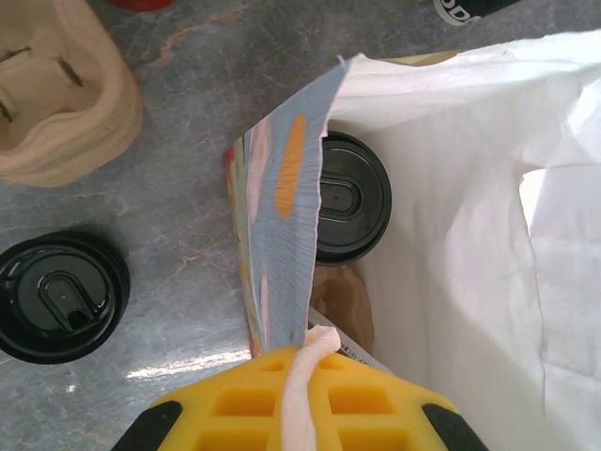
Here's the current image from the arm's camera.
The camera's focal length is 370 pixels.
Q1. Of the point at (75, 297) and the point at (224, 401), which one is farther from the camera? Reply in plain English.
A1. The more distant is the point at (75, 297).

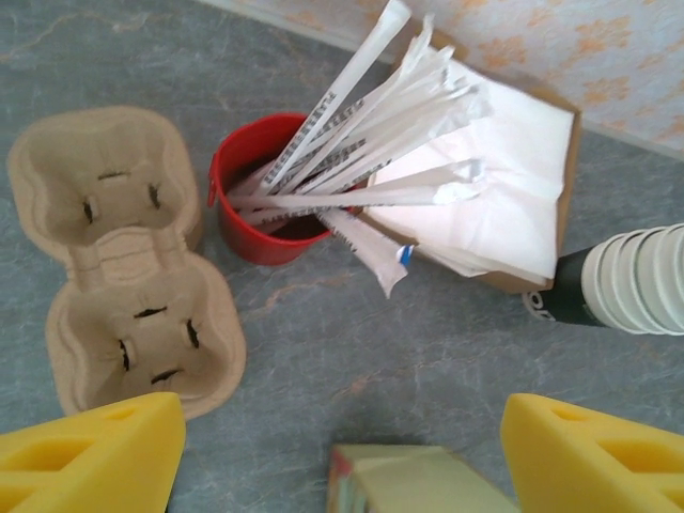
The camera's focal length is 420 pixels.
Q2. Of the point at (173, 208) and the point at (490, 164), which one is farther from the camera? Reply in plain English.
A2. The more distant is the point at (490, 164).

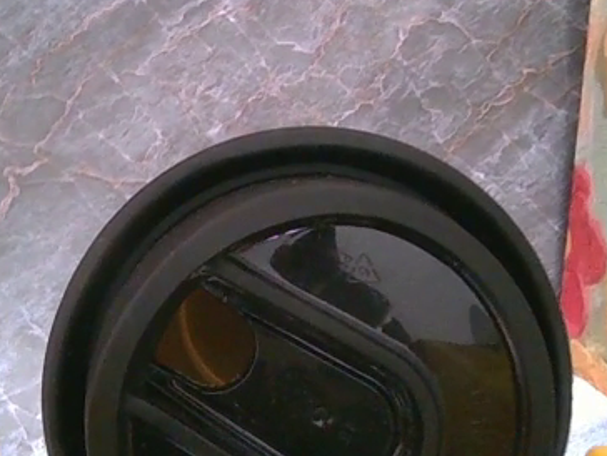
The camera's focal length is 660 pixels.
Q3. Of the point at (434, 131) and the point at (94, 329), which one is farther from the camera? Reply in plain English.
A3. The more distant is the point at (434, 131).

